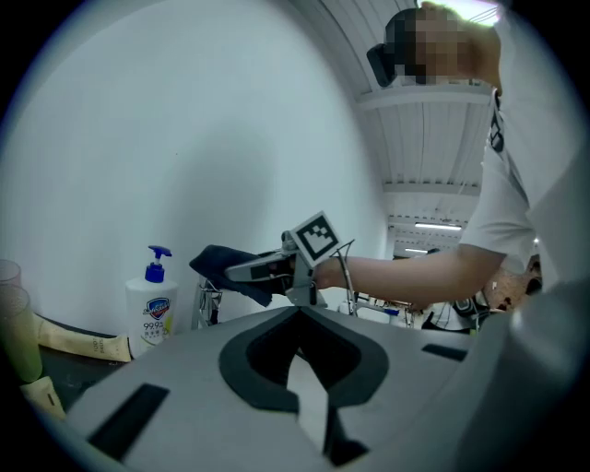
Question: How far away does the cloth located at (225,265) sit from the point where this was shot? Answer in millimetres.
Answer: Depth: 211 mm.

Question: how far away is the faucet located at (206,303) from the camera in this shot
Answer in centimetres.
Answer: It's roughly 21.6 cm from the lens.

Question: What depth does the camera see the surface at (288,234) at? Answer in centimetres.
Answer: The surface at (288,234) sits about 25.3 cm away.

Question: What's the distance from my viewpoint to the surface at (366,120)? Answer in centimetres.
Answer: 129.3 cm or so.

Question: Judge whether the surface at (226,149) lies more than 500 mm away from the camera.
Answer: no

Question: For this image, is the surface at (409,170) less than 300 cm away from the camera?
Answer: yes

